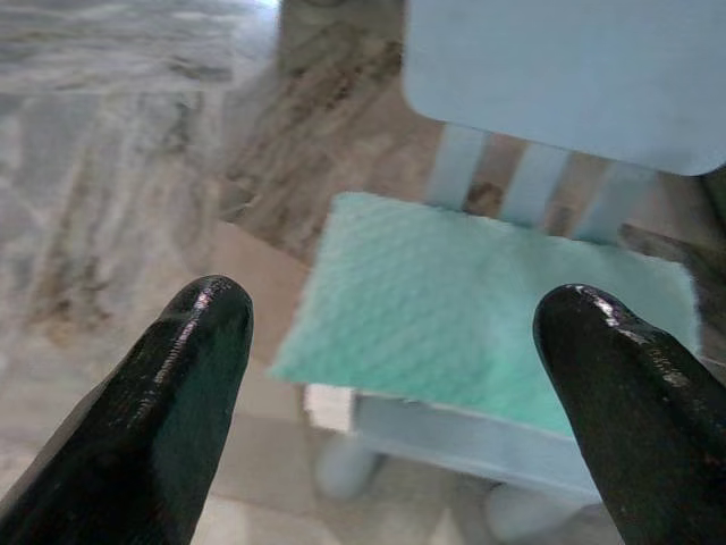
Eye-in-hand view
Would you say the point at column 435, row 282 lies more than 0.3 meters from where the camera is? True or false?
true
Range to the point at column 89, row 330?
Looks like 0.784 meters.
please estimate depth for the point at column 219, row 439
That's 0.085 meters.
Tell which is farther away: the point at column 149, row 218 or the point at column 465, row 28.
The point at column 149, row 218 lies farther out.
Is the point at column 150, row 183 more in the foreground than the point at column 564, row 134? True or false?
false
